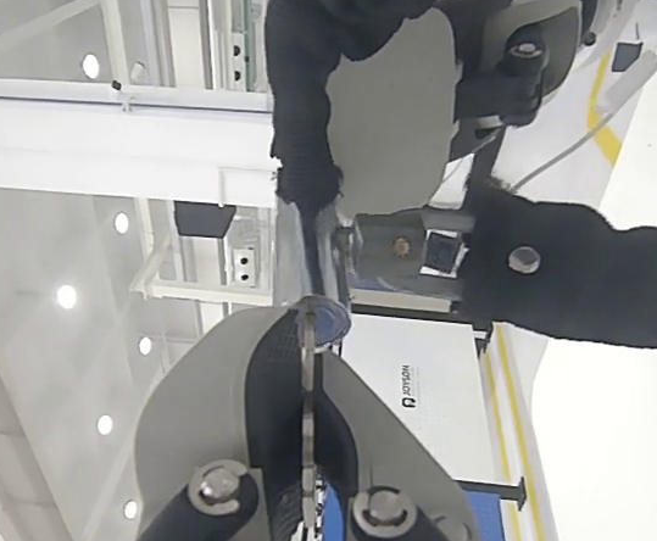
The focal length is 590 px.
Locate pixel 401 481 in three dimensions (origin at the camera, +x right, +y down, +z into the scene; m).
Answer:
(0.012, 0.034, 0.091)

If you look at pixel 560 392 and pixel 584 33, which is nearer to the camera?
pixel 584 33

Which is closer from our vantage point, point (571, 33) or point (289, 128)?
point (289, 128)

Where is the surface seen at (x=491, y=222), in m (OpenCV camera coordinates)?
(0.044, -0.013, 0.160)

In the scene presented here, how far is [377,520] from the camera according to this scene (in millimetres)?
81

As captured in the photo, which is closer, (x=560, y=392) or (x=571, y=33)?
(x=571, y=33)

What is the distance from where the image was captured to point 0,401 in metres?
5.22

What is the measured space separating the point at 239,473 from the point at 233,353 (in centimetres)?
2.8

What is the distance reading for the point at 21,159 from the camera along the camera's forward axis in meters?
4.48

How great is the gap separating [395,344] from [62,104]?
9.867 ft

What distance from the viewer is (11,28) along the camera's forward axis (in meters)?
4.78

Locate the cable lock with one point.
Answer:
[389, 250]

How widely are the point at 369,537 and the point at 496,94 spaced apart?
147 mm

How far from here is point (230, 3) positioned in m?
5.43

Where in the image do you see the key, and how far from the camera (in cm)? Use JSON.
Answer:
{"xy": [310, 429], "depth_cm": 11.0}

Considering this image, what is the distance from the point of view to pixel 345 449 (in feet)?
0.33

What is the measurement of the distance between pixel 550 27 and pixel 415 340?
11.584 ft

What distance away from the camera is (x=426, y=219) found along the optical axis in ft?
0.52

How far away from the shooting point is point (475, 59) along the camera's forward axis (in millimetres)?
183
